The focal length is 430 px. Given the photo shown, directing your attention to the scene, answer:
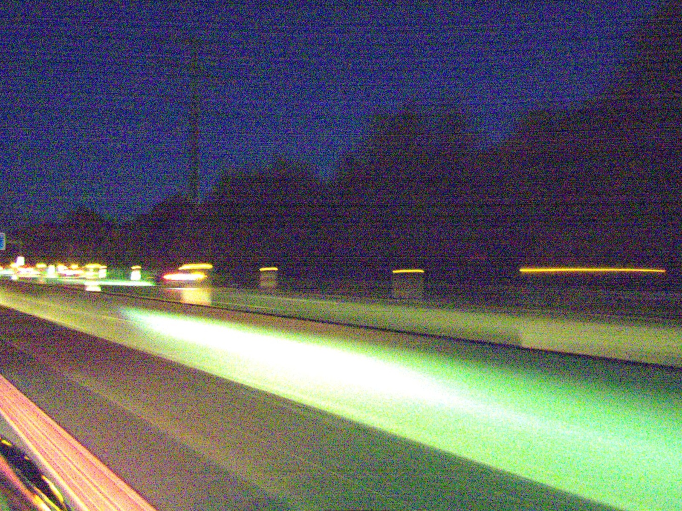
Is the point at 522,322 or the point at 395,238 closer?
the point at 522,322

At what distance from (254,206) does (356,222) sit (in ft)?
53.4

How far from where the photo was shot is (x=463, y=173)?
3150 cm

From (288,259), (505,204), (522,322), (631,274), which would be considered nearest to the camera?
(522,322)

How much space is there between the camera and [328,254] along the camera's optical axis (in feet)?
121

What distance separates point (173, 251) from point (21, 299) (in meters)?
51.2

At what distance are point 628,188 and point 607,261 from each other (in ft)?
13.3

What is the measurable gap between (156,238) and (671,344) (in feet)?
230

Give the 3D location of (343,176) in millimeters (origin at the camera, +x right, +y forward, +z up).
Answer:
(281, 46670, 8499)

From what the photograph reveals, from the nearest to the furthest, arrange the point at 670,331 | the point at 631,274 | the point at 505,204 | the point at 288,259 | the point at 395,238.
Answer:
the point at 670,331
the point at 631,274
the point at 505,204
the point at 395,238
the point at 288,259

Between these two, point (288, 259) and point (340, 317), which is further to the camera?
point (288, 259)

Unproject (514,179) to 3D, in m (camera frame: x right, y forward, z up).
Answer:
(10.88, 26.14, 4.63)

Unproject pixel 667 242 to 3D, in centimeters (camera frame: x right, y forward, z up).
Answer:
(1501, 1886, 60)

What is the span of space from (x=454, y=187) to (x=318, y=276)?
12.5 m

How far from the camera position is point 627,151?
21.8 metres

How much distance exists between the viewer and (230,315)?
1267 cm

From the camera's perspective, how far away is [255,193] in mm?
52244

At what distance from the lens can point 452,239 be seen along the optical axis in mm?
28356

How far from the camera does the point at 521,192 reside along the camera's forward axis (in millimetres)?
25505

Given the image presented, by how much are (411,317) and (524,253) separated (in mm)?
16841

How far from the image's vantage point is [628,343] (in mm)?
8136

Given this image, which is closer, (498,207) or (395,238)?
(498,207)

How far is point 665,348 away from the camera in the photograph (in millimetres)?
7517
